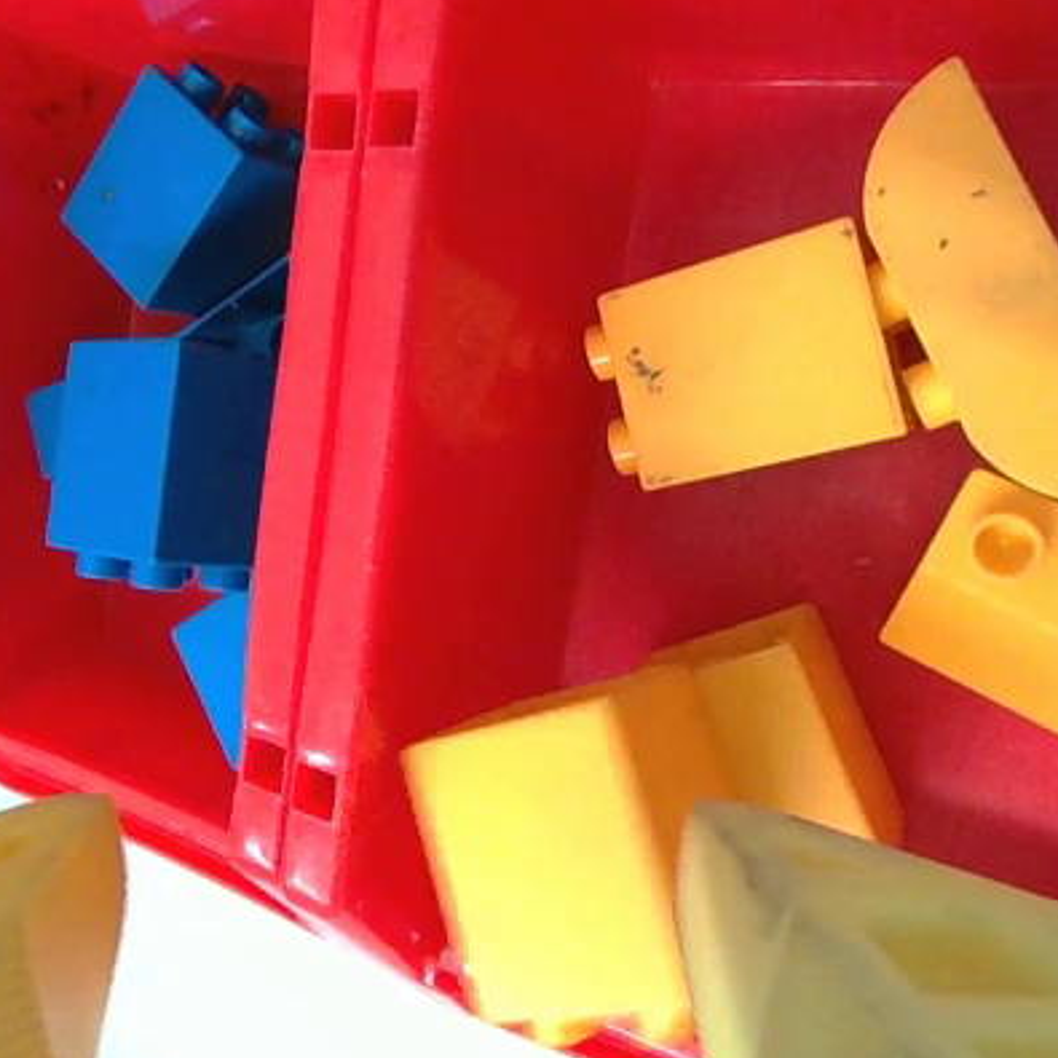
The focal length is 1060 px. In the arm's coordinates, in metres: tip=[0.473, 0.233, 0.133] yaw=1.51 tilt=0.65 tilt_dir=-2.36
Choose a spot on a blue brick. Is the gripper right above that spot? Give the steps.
Blue brick: pixel (183, 202)
Going straight down, the gripper lands at: (587, 715)
Offset right in the image ≈ -0.094 m
Offset up in the image ≈ 0.080 m
Image right, in the arm's axes = (cos(yaw), sin(yaw)) = (cos(1.51), sin(1.51)) = (0.061, 0.998)
Image up, in the arm's axes = (-sin(yaw), cos(yaw)) = (-0.998, 0.061)
Move = offset right × image right + offset up × image up = -0.094 × (0.061, 0.998) + 0.080 × (-0.998, 0.061) = (-0.086, -0.089) m
Goal = tip + move = (0.473, 0.233) + (-0.086, -0.089) = (0.387, 0.144) m
Distance to move = √((-0.086)² + (-0.089)²) = 0.124 m
Lined up (within 0.02 m)? 0.124 ≥ 0.02, so no
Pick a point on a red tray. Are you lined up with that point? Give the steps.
Red tray: pixel (646, 44)
Going straight down, the gripper lands at: (587, 715)
Offset right in the image ≈ -0.004 m
Offset up in the image ≈ 0.097 m
Image right, in the arm's axes = (cos(yaw), sin(yaw)) = (cos(1.51), sin(1.51)) = (0.061, 0.998)
Image up, in the arm's axes = (-sin(yaw), cos(yaw)) = (-0.998, 0.061)
Move = offset right × image right + offset up × image up = -0.004 × (0.061, 0.998) + 0.097 × (-0.998, 0.061) = (-0.097, 0.002) m
Goal = tip + move = (0.473, 0.233) + (-0.097, 0.002) = (0.376, 0.235) m
Distance to move = √((-0.097)² + 0.002²) = 0.097 m
Lined up (within 0.02 m)? 0.097 ≥ 0.02, so no
